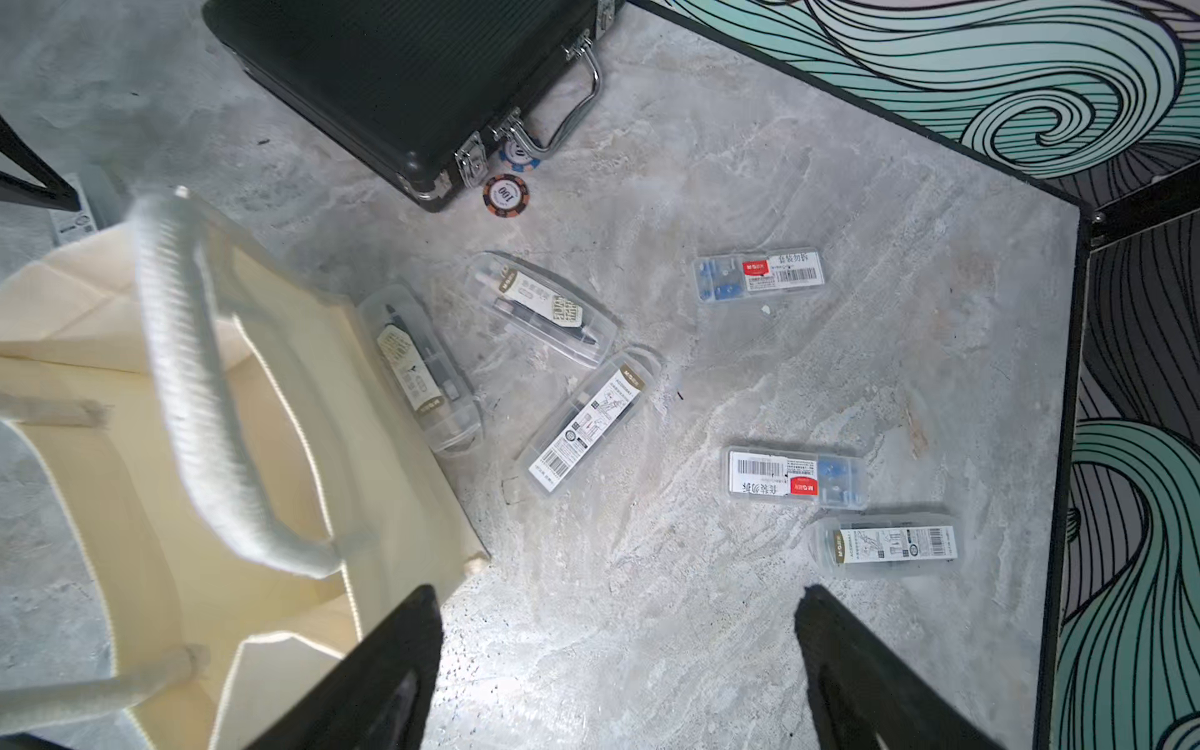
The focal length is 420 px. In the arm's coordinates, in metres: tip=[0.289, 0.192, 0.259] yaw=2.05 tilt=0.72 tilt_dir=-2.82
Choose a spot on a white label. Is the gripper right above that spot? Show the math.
White label: at (597, 415)
Where the gripper would land: (566, 518)
Error right in the image ≈ 0.021 m
Error up in the image ≈ 0.076 m
Image right, in the arm's axes = (cos(yaw), sin(yaw)) = (cos(2.05), sin(2.05)) = (-0.461, 0.887)
Image up, in the arm's axes = (-sin(yaw), cos(yaw)) = (-0.887, -0.461)
Move = error right * image right + error up * image up = 0.021 * (-0.461, 0.887) + 0.076 * (-0.887, -0.461) = (-0.077, -0.016) m
Target = tip + move = (0.289, 0.192) + (-0.077, -0.016) = (0.212, 0.176) m
Length of the move = sqrt((-0.077)^2 + (-0.016)^2) = 0.079 m
Lined up (within 0.02 m)? 0.079 >= 0.02, so no
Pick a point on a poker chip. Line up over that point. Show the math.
Poker chip: at (506, 194)
Where the gripper would land: (566, 518)
Error right in the image ≈ -0.065 m
Error up in the image ≈ 0.265 m
Image right, in the arm's axes = (cos(yaw), sin(yaw)) = (cos(2.05), sin(2.05)) = (-0.461, 0.887)
Image up, in the arm's axes = (-sin(yaw), cos(yaw)) = (-0.887, -0.461)
Move = error right * image right + error up * image up = -0.065 * (-0.461, 0.887) + 0.265 * (-0.887, -0.461) = (-0.205, -0.180) m
Target = tip + move = (0.289, 0.192) + (-0.205, -0.180) = (0.084, 0.012) m
Length of the move = sqrt((-0.205)^2 + (-0.180)^2) = 0.273 m
Lined up before moving (within 0.02 m)? 0.273 >= 0.02, so no
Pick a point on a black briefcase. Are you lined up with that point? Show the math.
Black briefcase: at (414, 79)
Where the gripper would land: (566, 518)
Error right in the image ≈ -0.131 m
Error up in the image ≈ 0.307 m
Image right, in the arm's axes = (cos(yaw), sin(yaw)) = (cos(2.05), sin(2.05)) = (-0.461, 0.887)
Image up, in the arm's axes = (-sin(yaw), cos(yaw)) = (-0.887, -0.461)
Move = error right * image right + error up * image up = -0.131 * (-0.461, 0.887) + 0.307 * (-0.887, -0.461) = (-0.212, -0.258) m
Target = tip + move = (0.289, 0.192) + (-0.212, -0.258) = (0.077, -0.066) m
Length of the move = sqrt((-0.212)^2 + (-0.258)^2) = 0.334 m
Lined up (within 0.02 m)? 0.334 >= 0.02, so no
